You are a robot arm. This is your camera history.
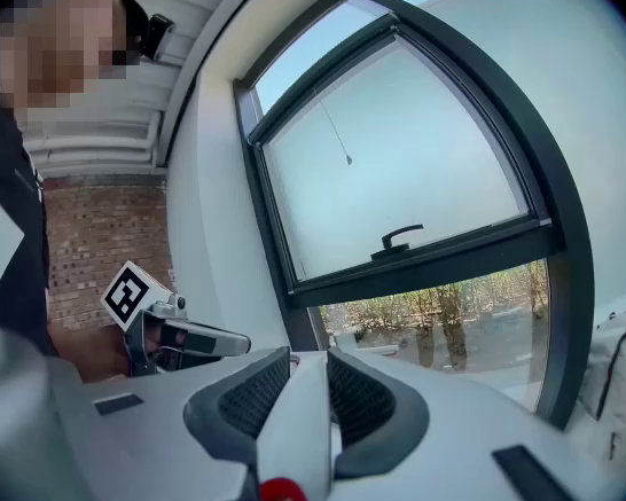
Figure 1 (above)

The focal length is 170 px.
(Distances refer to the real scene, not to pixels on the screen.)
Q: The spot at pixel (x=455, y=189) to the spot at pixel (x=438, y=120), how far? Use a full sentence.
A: The distance from the spot at pixel (x=455, y=189) to the spot at pixel (x=438, y=120) is 0.223 m.
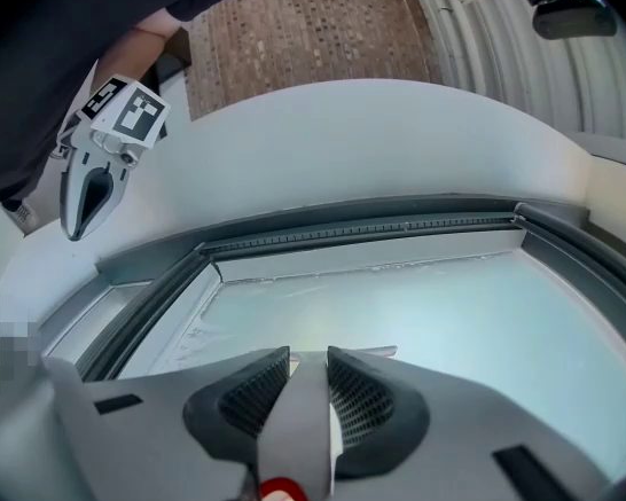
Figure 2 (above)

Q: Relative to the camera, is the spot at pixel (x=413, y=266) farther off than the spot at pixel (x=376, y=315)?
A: Yes.
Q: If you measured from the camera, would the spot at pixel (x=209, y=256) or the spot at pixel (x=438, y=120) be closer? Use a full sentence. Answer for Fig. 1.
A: Comparing the spot at pixel (x=209, y=256) and the spot at pixel (x=438, y=120), the smaller distance from the camera belongs to the spot at pixel (x=438, y=120).
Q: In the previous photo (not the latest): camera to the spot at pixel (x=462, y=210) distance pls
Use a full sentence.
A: Seen from the camera, the spot at pixel (x=462, y=210) lies at a depth of 0.383 m.
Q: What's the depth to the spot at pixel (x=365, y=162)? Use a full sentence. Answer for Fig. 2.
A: The z-distance from the camera to the spot at pixel (x=365, y=162) is 0.331 m.
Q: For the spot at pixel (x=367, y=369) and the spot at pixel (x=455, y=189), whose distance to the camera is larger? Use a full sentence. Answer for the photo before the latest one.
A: Comparing how far the spot at pixel (x=367, y=369) and the spot at pixel (x=455, y=189) are from the camera, the farther is the spot at pixel (x=455, y=189).
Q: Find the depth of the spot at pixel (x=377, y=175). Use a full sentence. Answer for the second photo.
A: Seen from the camera, the spot at pixel (x=377, y=175) lies at a depth of 0.341 m.
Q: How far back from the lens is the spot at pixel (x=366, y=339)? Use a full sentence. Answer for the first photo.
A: The camera sees the spot at pixel (x=366, y=339) at a depth of 0.621 m.
